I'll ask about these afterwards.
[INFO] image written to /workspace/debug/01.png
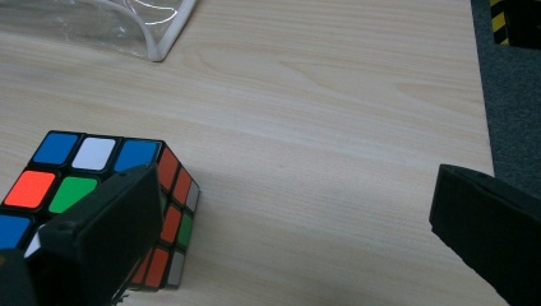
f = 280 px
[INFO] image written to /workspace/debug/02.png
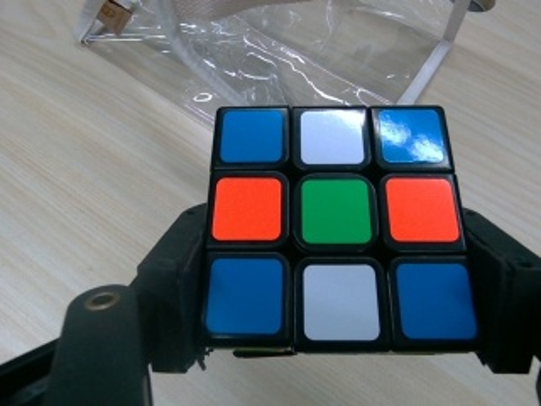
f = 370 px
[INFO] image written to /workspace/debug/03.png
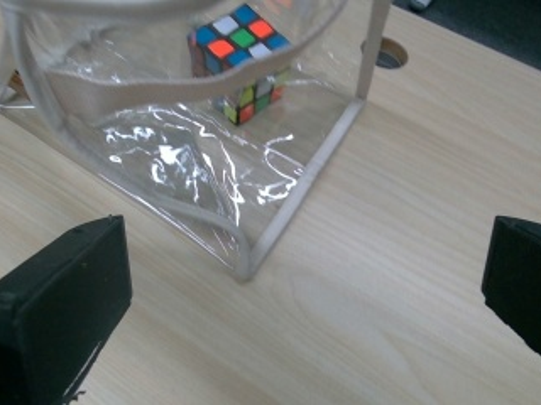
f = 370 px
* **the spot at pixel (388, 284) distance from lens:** 251mm
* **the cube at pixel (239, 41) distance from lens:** 269mm
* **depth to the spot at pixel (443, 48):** 387mm
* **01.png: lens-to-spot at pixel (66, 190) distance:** 105mm
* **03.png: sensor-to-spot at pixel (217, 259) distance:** 248mm
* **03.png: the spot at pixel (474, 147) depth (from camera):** 322mm
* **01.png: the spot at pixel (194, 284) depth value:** 139mm
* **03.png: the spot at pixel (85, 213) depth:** 254mm
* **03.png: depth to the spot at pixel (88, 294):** 71mm
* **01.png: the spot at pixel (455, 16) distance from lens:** 232mm
